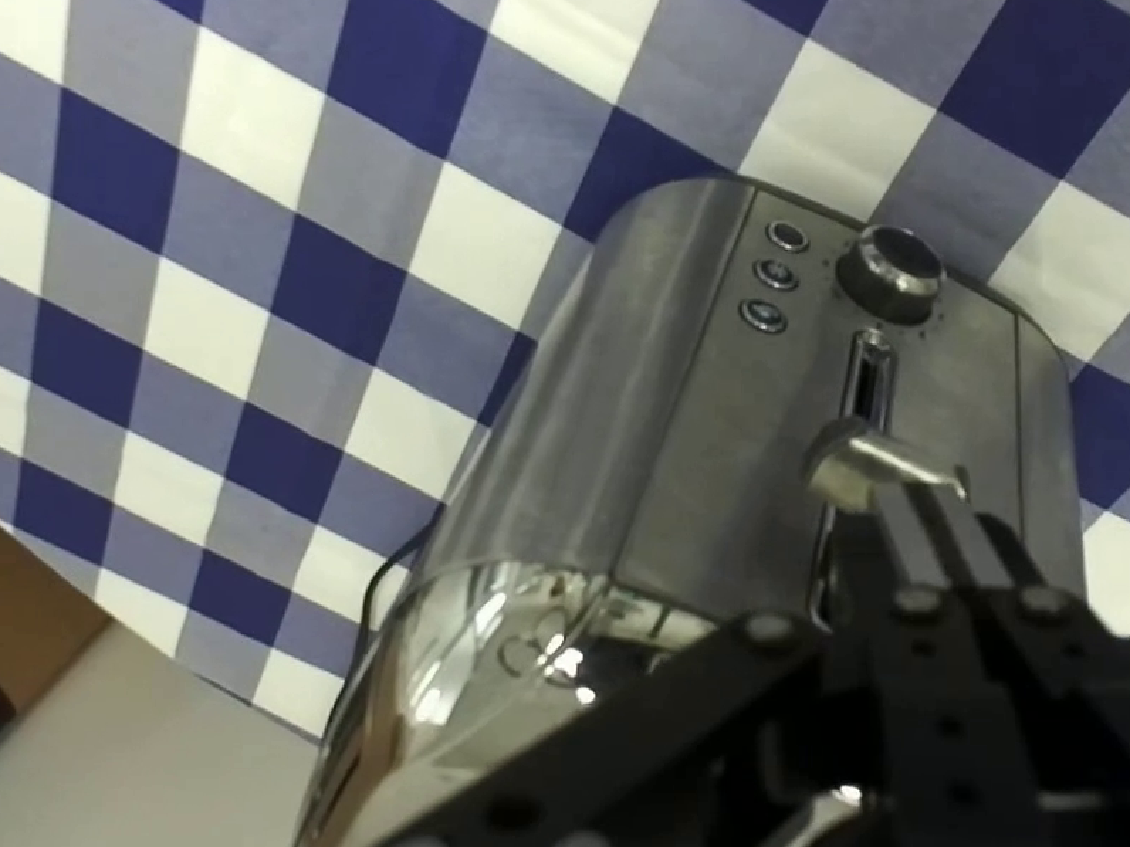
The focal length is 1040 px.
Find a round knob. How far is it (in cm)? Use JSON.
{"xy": [893, 271], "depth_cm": 26.0}
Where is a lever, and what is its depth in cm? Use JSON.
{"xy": [863, 461], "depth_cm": 18.7}
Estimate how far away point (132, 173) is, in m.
0.347
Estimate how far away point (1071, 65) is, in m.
0.274
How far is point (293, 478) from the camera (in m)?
0.410
